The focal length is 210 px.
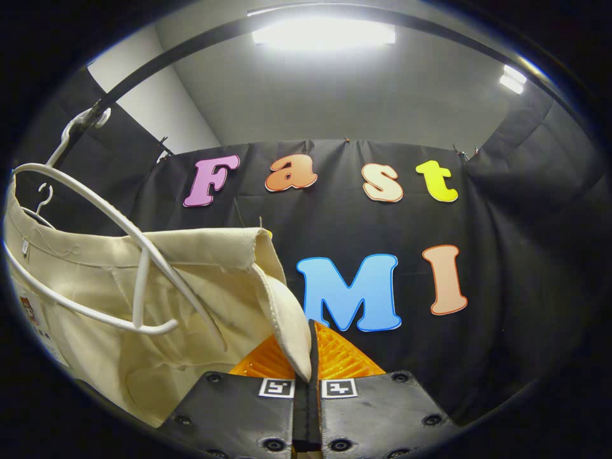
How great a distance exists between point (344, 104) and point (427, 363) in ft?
8.68

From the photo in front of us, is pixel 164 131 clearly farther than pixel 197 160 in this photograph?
Yes

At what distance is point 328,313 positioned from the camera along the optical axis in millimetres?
575

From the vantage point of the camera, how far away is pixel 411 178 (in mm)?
794

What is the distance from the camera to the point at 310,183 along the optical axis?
82.2cm

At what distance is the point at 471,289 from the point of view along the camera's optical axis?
0.52 metres

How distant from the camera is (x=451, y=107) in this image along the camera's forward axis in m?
1.55

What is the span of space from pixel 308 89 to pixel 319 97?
0.16 meters

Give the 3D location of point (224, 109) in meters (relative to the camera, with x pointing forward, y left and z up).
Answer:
(2.076, 1.060, 1.790)

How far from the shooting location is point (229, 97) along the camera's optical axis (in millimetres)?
1896

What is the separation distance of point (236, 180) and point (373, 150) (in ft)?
2.25

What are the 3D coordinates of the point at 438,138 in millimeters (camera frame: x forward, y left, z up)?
(2091, -1810, 1425)

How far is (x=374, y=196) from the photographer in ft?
2.50

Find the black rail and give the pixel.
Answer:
(166, 64)

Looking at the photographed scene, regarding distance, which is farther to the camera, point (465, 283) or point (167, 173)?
point (167, 173)

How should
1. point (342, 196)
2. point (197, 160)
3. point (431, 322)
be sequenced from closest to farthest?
point (431, 322) → point (342, 196) → point (197, 160)

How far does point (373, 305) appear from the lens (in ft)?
1.86

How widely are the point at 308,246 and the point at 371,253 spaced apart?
219mm
